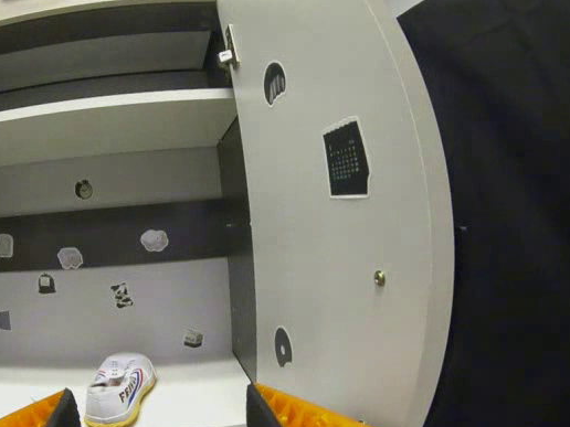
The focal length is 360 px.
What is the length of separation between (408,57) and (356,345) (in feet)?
0.551

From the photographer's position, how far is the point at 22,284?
49.3cm

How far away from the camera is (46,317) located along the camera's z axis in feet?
1.659

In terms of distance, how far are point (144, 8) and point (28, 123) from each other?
0.247m

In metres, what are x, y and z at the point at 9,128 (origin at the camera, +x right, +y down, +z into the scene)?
(-0.341, -0.135, 0.338)

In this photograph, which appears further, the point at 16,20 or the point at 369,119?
the point at 16,20

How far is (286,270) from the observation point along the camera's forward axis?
0.934 ft

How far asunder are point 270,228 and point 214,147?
374 millimetres

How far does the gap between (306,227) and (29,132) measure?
0.398m

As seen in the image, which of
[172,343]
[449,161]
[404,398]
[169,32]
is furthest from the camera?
[449,161]

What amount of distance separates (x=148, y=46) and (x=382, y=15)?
0.497 metres

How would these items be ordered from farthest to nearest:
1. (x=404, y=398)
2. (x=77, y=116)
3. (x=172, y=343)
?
(x=172, y=343), (x=77, y=116), (x=404, y=398)

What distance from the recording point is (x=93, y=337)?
0.535 metres

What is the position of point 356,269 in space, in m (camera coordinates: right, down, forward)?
(0.041, 0.034, 0.192)

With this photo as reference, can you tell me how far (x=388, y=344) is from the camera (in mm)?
160

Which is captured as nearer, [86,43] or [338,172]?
[338,172]

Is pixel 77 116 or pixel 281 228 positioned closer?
pixel 281 228

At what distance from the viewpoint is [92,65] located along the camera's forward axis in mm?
521

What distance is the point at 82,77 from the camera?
1.818 feet

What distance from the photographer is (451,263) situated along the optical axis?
5.67 inches

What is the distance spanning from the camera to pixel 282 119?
0.273 meters

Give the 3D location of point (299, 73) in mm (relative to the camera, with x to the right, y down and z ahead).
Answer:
(17, -109, 232)

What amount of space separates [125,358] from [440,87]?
1.106 meters
